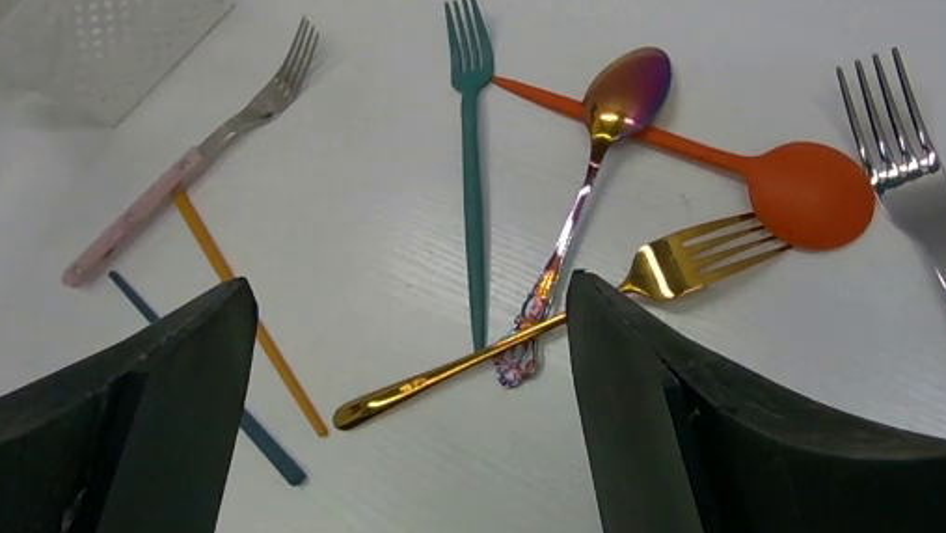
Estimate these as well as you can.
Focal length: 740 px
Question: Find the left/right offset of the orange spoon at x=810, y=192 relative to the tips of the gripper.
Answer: 0.147 m right.

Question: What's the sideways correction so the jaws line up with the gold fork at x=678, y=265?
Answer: 0.099 m right.

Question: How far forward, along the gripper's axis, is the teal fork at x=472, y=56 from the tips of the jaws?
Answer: 0.212 m.

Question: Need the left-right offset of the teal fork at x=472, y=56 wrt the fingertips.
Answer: 0.025 m right.

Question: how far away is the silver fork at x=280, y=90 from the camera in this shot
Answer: 0.424 m.

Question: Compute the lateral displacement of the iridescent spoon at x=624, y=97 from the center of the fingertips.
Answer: 0.087 m right.

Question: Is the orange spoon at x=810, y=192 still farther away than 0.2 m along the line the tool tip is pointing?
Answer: No.

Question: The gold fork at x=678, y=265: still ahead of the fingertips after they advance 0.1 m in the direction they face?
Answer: No.

